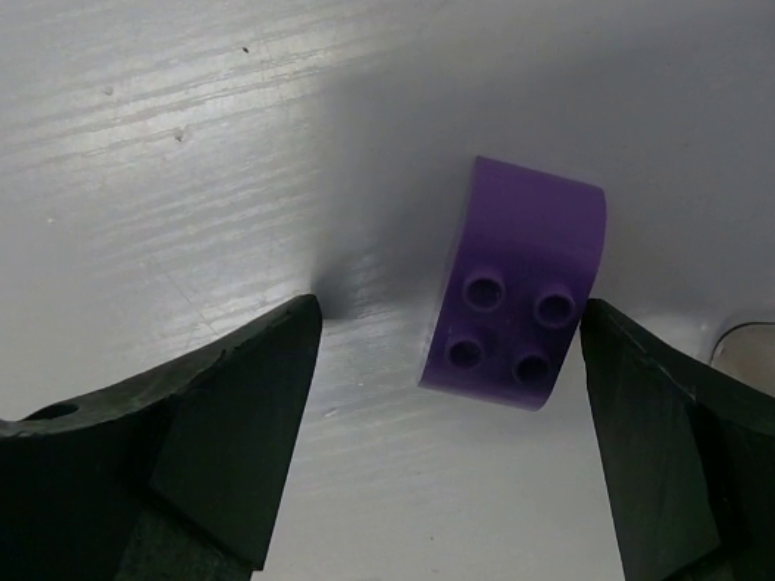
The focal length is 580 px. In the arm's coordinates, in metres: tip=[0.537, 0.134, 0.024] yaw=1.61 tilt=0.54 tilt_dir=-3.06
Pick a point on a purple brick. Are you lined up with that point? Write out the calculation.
Purple brick: pixel (519, 289)
Spot straight below the gripper: (448, 311)
Offset right in the image ≈ 0.017 m
Offset up in the image ≈ 0.015 m
Image right, in the arm's axes = (cos(yaw), sin(yaw)) = (cos(1.61), sin(1.61)) = (-0.039, 0.999)
Image up, in the arm's axes = (-sin(yaw), cos(yaw)) = (-0.999, -0.039)
Move = offset right * image right + offset up * image up = 0.017 * (-0.039, 0.999) + 0.015 * (-0.999, -0.039) = (-0.016, 0.016) m
New position = tip + move = (0.537, 0.134) + (-0.016, 0.016) = (0.521, 0.150) m
Distance to move = sqrt((-0.016)^2 + 0.016^2) = 0.023 m
Lined up (within 0.02 m)? 0.023 >= 0.02, so no
